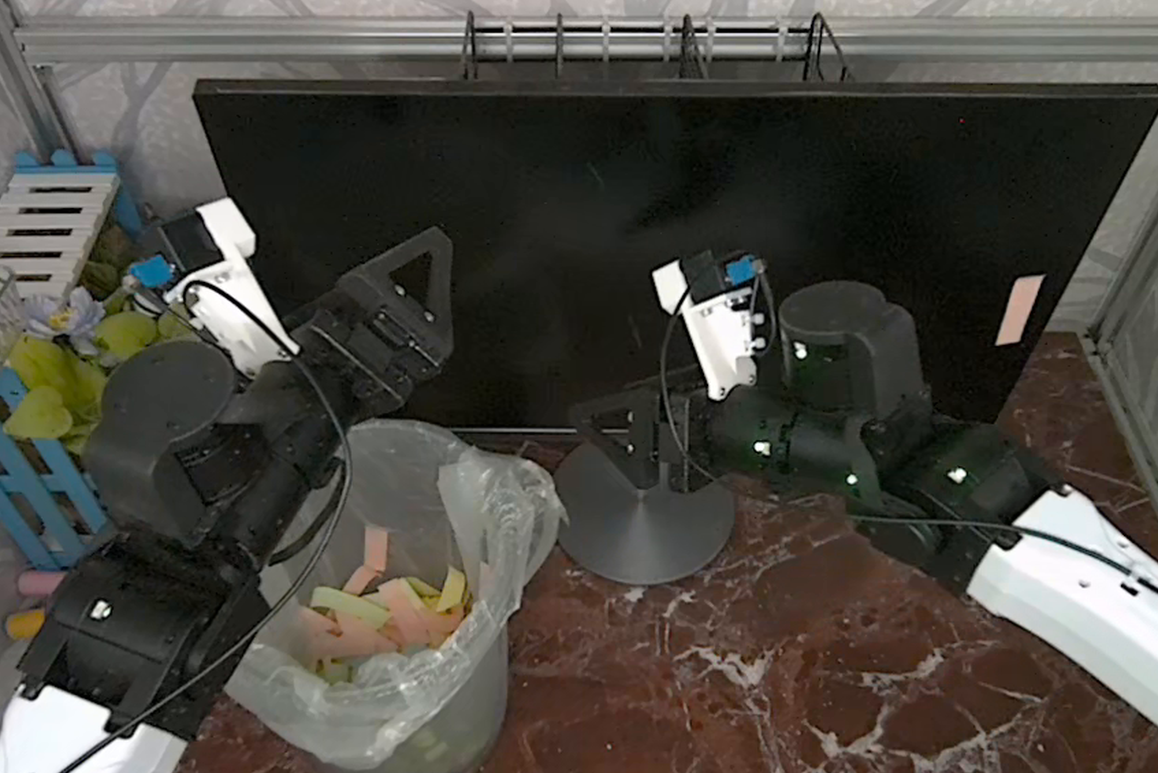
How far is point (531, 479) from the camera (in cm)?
85.1
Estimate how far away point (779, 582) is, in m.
1.017
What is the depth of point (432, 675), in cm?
65.7
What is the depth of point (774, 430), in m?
0.608
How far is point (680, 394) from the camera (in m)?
0.599
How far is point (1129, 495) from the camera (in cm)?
108.8
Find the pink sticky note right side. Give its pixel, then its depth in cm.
(1012, 329), 79.1 cm
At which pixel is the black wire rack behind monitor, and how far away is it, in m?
(702, 45), 0.945 m
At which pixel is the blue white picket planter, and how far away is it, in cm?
(40, 236), 93.8 cm
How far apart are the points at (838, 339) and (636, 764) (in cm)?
51.8
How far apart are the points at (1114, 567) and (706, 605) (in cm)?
53.8
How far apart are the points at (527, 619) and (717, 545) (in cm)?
20.8
